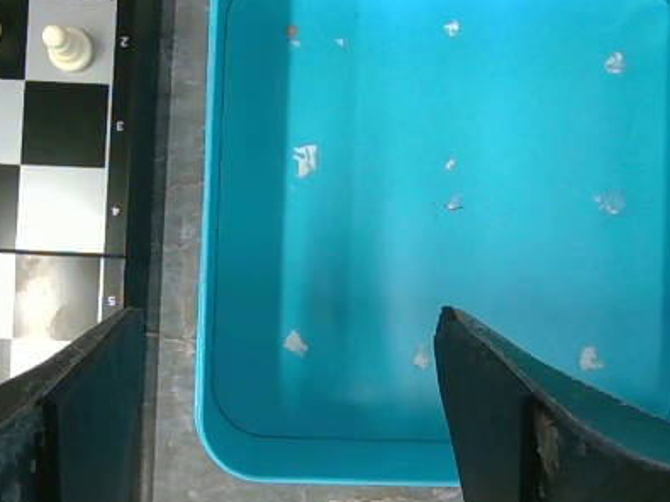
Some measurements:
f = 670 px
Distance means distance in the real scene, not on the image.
* **the spot at pixel (545, 233) to the spot at pixel (460, 97) straight line:** 6 cm
* **the spot at pixel (555, 321) to the spot at pixel (660, 12) straight line:** 13 cm
* **the spot at pixel (85, 353) to the spot at pixel (306, 146) straight line:** 16 cm
* **depth at the spot at pixel (306, 146):** 26 cm
* **the spot at pixel (545, 233) depth from viewpoint:** 27 cm
* **depth order the spot at pixel (660, 12) vs the spot at pixel (85, 353) - farther:** the spot at pixel (660, 12)
* **lens-to-spot at pixel (460, 97) distance:** 26 cm
